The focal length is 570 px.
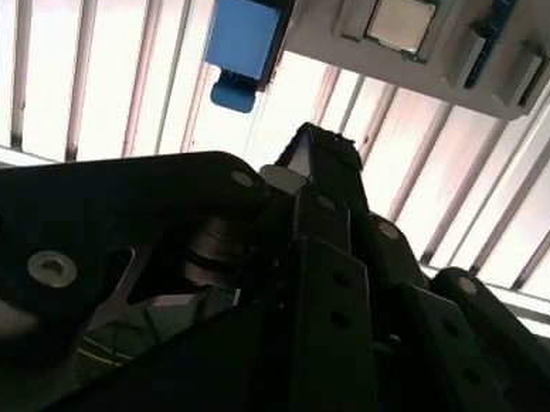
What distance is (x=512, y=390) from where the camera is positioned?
0.331 feet

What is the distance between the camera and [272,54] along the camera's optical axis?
200mm

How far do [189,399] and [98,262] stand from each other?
23mm

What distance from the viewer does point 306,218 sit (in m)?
0.11

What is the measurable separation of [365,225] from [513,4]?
0.781ft

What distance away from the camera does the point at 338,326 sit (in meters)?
0.08

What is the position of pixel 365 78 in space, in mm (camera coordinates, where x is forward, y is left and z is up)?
(366, -59, 83)

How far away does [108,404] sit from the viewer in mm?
63

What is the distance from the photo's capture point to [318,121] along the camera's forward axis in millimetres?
384

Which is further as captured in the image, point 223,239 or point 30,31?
point 30,31

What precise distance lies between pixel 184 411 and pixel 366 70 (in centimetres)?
31.4

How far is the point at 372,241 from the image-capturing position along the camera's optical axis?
0.12 meters

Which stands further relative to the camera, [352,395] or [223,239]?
[223,239]

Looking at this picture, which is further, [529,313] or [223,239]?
[529,313]

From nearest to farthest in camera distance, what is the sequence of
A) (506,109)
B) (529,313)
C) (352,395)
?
(352,395)
(506,109)
(529,313)

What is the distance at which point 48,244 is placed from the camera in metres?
0.08

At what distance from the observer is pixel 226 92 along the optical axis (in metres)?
0.20

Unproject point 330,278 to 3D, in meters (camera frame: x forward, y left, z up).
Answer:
(0.093, -0.009, -0.012)

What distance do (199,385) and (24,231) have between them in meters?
0.03

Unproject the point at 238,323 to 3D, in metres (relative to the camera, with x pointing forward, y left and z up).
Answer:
(0.084, 0.005, -0.018)

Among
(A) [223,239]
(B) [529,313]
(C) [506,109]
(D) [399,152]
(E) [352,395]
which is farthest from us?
(B) [529,313]

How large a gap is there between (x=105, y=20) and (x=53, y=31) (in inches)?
1.44
